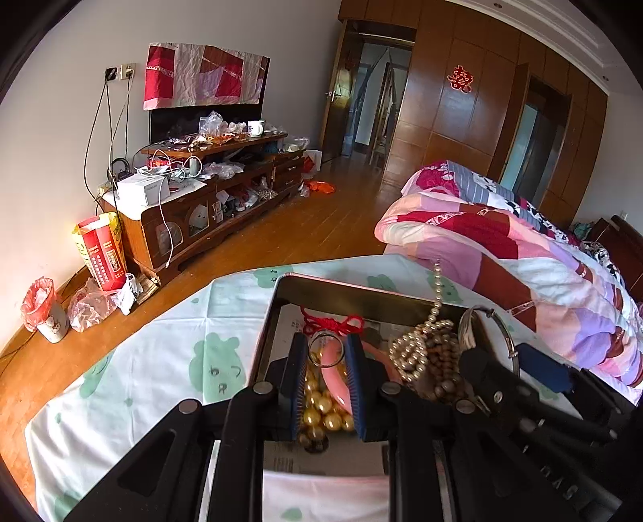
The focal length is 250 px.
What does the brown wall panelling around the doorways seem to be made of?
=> Wood
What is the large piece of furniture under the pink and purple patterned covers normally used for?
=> Sleeping
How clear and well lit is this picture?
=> It is fairly sharp and well lit, with a wide-angle look that bends the edges of the room.
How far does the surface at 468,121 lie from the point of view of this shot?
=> Looking through the camera, the surface at 468,121 is about 1.99 m away.
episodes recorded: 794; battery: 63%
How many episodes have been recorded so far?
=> 794 episodes
